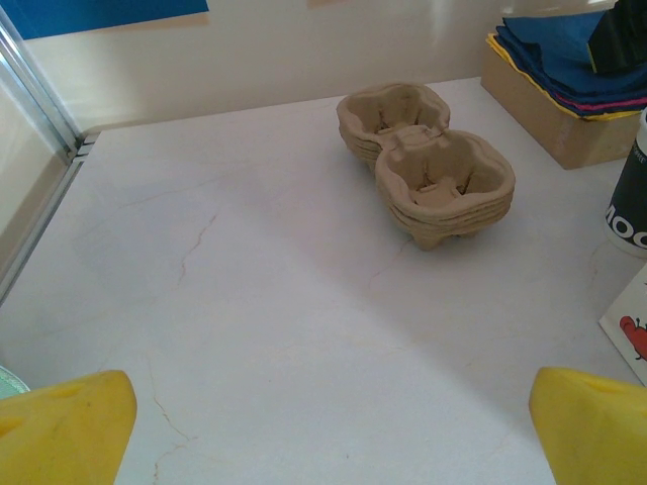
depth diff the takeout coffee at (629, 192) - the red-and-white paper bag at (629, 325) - 4.3 cm
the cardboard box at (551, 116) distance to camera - 41.5 cm
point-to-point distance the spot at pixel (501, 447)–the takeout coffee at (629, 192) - 22.1 cm
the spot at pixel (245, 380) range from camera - 30.6 cm
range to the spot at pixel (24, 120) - 55.1 cm
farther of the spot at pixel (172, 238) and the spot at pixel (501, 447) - the spot at pixel (172, 238)
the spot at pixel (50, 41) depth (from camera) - 52.4 cm
